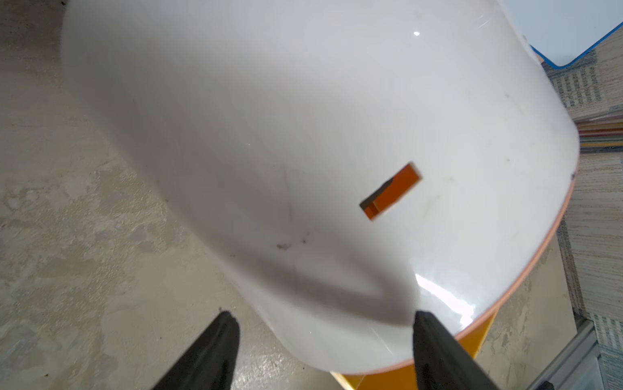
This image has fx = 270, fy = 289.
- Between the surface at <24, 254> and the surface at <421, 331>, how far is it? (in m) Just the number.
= 0.305
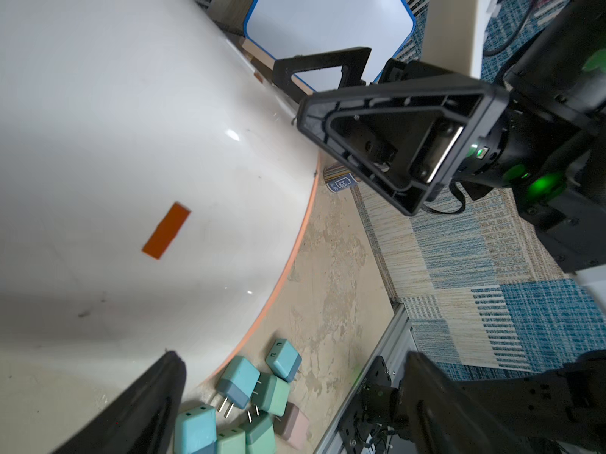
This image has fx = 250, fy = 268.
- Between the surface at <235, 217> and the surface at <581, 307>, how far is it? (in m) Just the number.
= 0.765
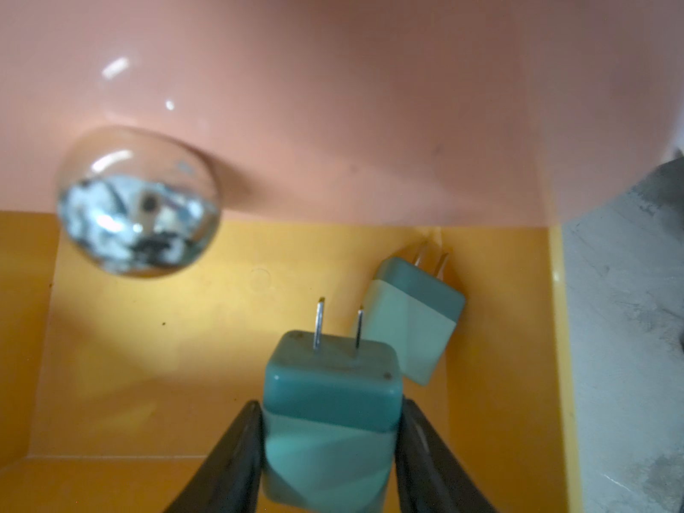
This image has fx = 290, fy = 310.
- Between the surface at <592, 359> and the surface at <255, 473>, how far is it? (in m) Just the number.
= 0.336
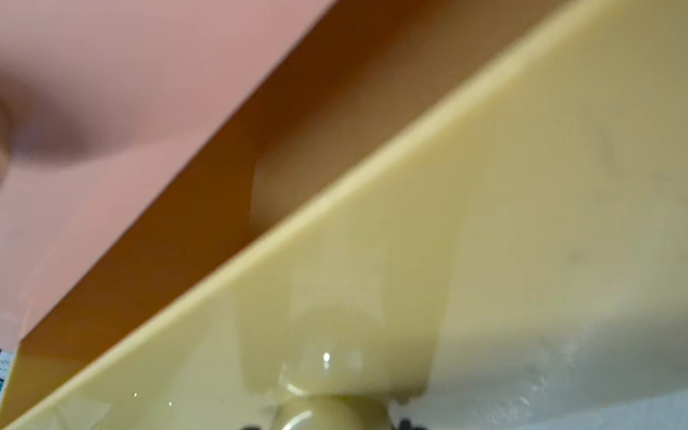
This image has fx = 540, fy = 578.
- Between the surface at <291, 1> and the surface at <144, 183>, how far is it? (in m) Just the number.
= 0.045
